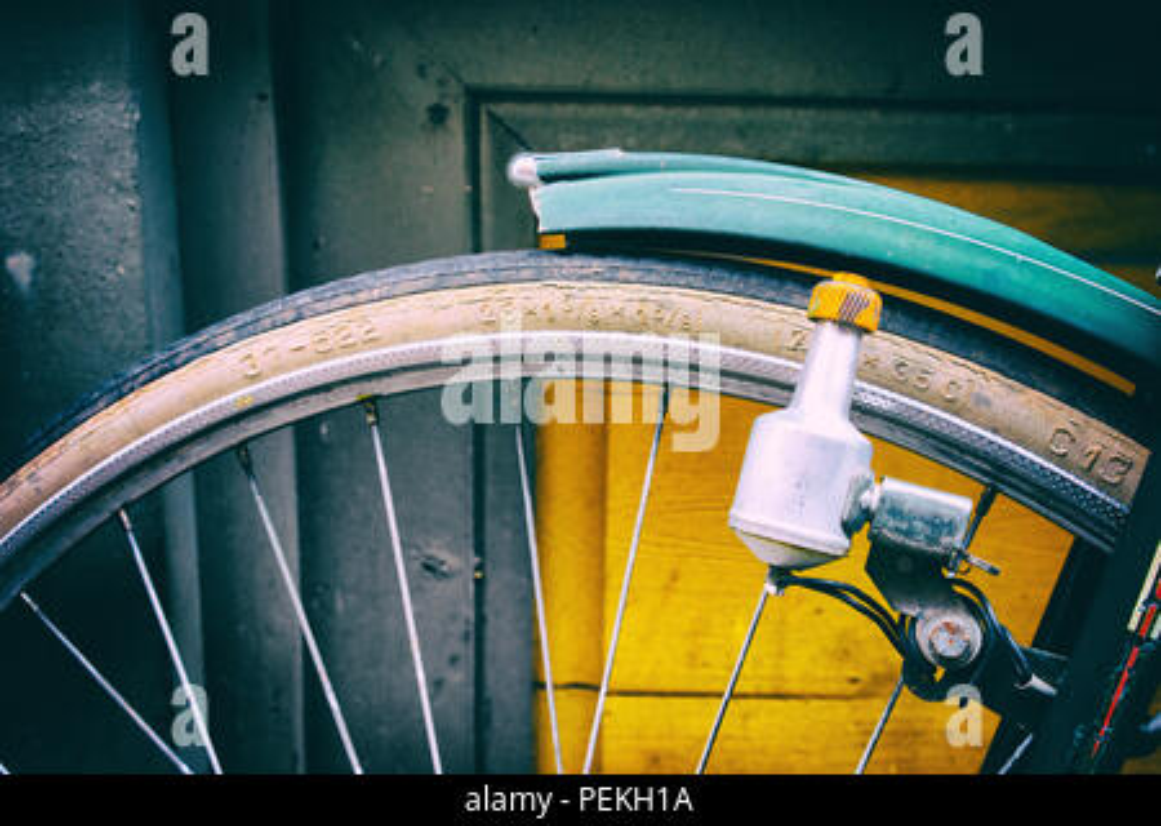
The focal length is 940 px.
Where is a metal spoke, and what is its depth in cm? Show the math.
Pixel: (625, 584)
Opposite edges: (584, 770), (666, 388)
Size in pixels = √((666 − 584)² + (770 − 388)²) = 391 px
Real size ≈ 17.4 cm
Distance = focal length × real size / size in pixels = 940 × 17.4 / 391 = 41.8 cm
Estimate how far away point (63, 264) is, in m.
0.57
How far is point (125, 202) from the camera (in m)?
0.56
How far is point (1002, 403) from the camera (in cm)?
35.8
